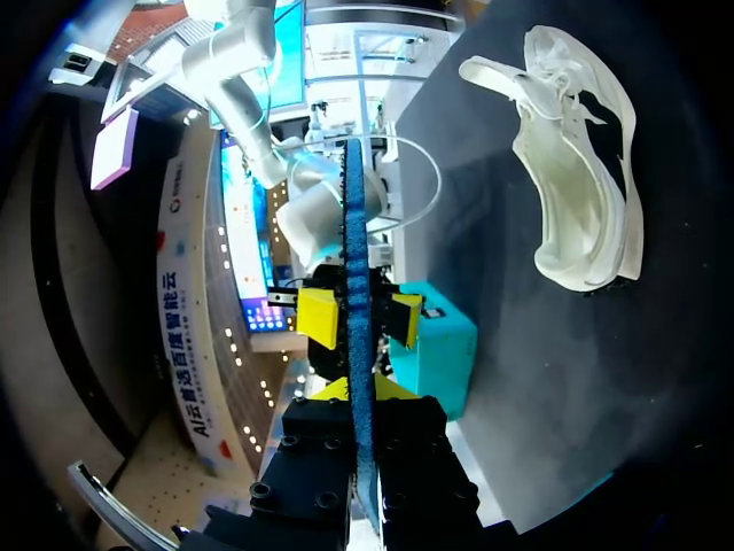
Input: Give me the depth of pixel column 526, row 278. Report lengths in meters.
Output: around 0.31 metres
Input: Depth of pixel column 435, row 137 from the viewer? Report lengths in meters.
Output: around 0.56 metres
Input: Under 7.7 metres from the camera, pixel column 188, row 439?
Output: yes
Input: Find the depth of pixel column 234, row 225. Report lengths in meters.
Output: around 6.33 metres
Input: Check the photo: how much farther is pixel column 258, row 361 than pixel column 225, row 297? Report lengths in meters.
Output: around 1.03 metres
Input: Quick one: depth of pixel column 531, row 183? Report lengths in meters.
Output: around 0.26 metres
